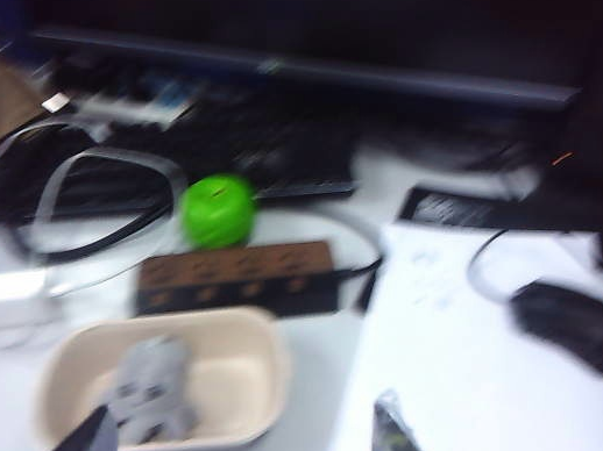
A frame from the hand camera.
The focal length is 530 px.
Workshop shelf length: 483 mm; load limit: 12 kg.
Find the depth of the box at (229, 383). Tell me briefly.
The distance between the lens and the box at (229, 383) is 18.1 inches.
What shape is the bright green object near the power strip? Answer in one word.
Round
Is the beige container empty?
No, there is a grey toy-like object in it.
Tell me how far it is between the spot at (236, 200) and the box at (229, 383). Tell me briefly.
As the crow flies, the spot at (236, 200) to the box at (229, 383) is 7.0 inches.
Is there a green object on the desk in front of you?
Yes, there is.
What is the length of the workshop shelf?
The workshop shelf is 483 mm long.
